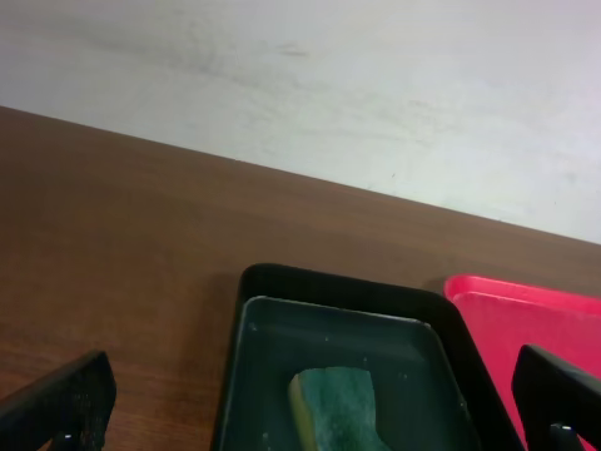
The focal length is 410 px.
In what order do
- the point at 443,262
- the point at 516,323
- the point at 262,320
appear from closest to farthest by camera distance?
the point at 262,320, the point at 516,323, the point at 443,262

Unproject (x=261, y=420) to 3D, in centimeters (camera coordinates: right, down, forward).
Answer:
(-2.5, 12.6, 26.3)

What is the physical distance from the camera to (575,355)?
0.388 meters

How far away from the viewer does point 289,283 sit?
351mm

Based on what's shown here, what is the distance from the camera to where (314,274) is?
13.73 inches

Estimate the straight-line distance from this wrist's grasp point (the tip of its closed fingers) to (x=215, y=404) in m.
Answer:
0.202

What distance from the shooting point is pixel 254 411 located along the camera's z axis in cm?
26.7

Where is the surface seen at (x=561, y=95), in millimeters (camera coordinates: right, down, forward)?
(361, -179, 544)

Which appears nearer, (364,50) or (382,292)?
(382,292)

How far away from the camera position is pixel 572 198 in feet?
2.023

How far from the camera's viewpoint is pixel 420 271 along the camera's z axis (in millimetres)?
464

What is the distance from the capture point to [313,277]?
0.349m

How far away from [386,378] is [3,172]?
1.470ft

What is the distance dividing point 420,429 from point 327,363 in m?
0.079

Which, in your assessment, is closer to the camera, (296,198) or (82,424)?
(82,424)

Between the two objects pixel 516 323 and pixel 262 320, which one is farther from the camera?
pixel 516 323

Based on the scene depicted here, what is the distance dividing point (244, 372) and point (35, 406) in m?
0.232

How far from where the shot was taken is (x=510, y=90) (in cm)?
54.5

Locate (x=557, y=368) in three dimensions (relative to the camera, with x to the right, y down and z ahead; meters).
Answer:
(0.051, 0.029, 0.078)

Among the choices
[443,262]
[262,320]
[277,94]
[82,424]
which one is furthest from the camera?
[277,94]

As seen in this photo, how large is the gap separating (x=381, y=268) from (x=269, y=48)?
321 mm

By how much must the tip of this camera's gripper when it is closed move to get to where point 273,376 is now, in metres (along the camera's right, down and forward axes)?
(-0.022, 0.075, 0.198)

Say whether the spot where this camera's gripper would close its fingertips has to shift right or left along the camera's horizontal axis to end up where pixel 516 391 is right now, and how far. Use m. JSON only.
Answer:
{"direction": "right", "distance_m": 0.047}

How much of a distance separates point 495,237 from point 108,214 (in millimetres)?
511

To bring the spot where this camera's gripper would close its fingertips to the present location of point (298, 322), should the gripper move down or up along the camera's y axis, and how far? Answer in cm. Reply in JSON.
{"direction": "down", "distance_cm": 4.8}

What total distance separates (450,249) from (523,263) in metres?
0.111

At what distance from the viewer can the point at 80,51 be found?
549 millimetres
